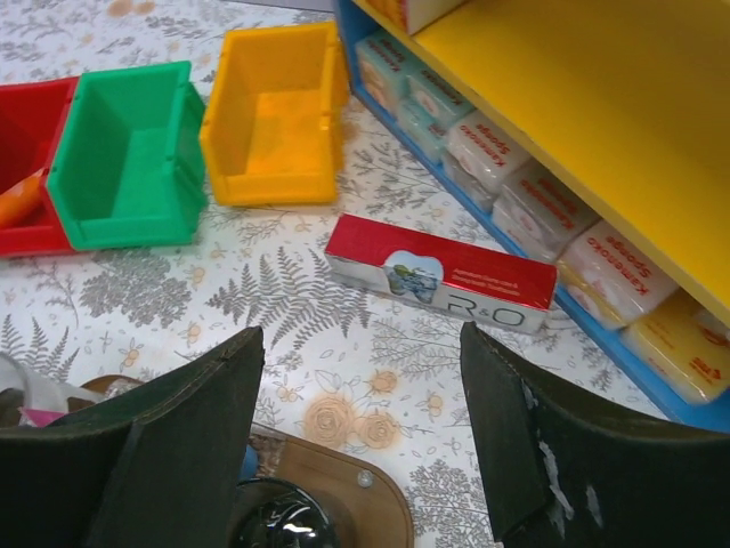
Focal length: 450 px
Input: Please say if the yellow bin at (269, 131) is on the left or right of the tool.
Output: Left.
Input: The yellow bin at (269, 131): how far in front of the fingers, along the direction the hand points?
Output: 14.3 inches.
